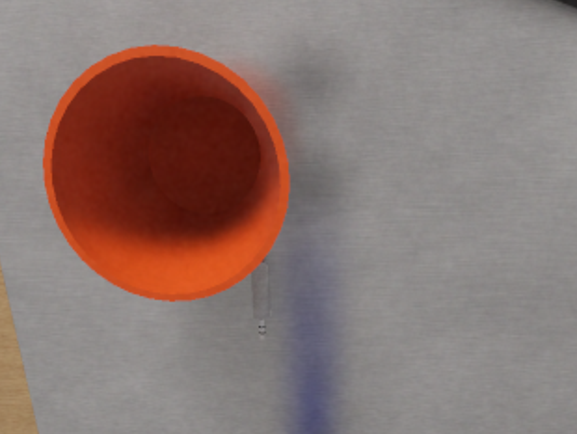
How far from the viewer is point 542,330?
0.891 ft

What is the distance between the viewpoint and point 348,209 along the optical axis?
260 millimetres

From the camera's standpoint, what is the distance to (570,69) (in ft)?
0.802

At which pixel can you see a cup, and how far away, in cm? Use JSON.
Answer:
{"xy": [166, 174], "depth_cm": 25.4}

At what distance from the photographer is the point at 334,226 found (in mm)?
262

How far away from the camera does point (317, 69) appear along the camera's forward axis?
24.6 cm

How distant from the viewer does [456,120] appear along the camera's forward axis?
250mm

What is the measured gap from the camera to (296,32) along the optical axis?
24.3 centimetres
